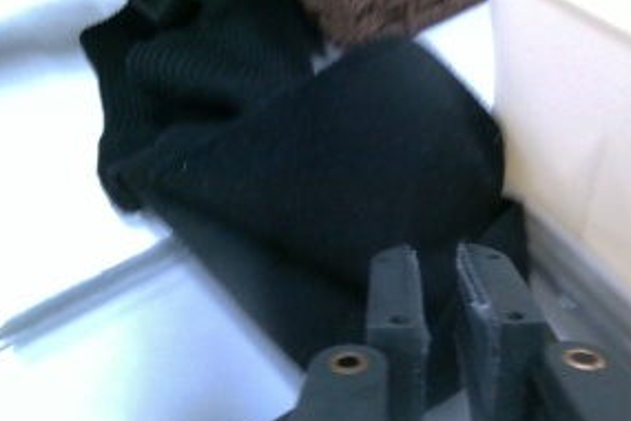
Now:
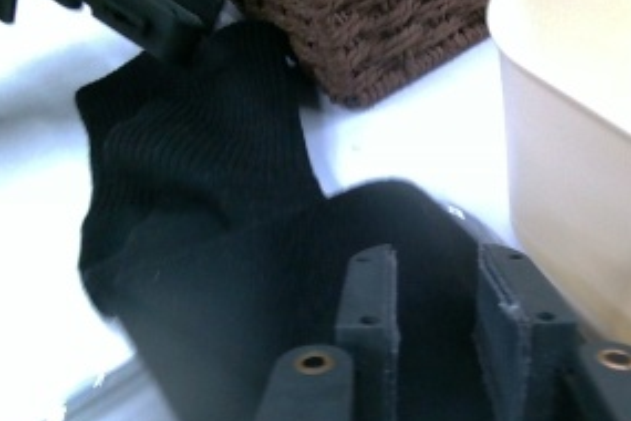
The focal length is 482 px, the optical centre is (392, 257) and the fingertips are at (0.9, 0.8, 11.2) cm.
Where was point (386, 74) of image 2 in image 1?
[387, 24]
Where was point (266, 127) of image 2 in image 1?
[278, 61]
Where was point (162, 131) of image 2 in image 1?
[181, 52]
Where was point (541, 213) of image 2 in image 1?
[530, 119]
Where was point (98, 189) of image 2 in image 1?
[112, 111]
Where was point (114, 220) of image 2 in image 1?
[131, 135]
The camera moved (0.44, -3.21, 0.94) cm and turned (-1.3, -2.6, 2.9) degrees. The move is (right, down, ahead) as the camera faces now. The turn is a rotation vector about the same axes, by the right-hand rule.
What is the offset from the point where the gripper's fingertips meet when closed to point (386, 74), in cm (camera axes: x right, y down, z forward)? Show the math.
Match in image 1: (387, 24)
Lens distortion: small
Corrected for the turn = (387, 24) rotated by (1.3, 2.6, -2.9) degrees = (397, 10)
Shift in y = 10 - 74 = -64 px
Pixels from centre = 10 - 257 = -247 px
Depth = (focal length * move down - pixels from centre * move ahead) / shift = (482 * (-3.21) - (-247) * 0.94) / (-64) = (-1547.22 - (-232.18)) / (-64) = -1315.04 / (-64) = 20.5 cm
Right of the camera = (x - centre x) * depth / focal length = (386 - 392) * 20.5 / 482 = -0.3 cm
Down from the camera = (y - centre y) * depth / focal length = (74 - 257) * 20.5 / 482 = -7.8 cm
From the fingertips = (right, down, depth) - fingertips = (-0.3, -7.8, 20.5) - (0.9, 0.8, 11.2) = (-1.2, -8.6, 9.3) cm
Between the fingers? no
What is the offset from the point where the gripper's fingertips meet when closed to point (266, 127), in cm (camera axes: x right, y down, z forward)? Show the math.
Match in image 1: (278, 61)
Lens distortion: small
Corrected for the turn = (278, 61) rotated by (1.3, 2.6, -2.9) degrees = (290, 56)
Shift in y = 56 - 127 = -71 px
Pixels from centre = 56 - 257 = -201 px
Depth = (focal length * move down - pixels from centre * move ahead) / shift = (482 * (-3.21) - (-201) * 0.94) / (-71) = (-1547.22 - (-188.94)) / (-71) = -1358.28 / (-71) = 19.1 cm
Right of the camera = (x - centre x) * depth / focal length = (266 - 392) * 19.1 / 482 = -5.0 cm
Down from the camera = (y - centre y) * depth / focal length = (127 - 257) * 19.1 / 482 = -5.2 cm
From the fingertips = (right, down, depth) - fingertips = (-5.0, -5.2, 19.1) - (0.9, 0.8, 11.2) = (-5.9, -6.0, 7.9) cm
Between the fingers? no
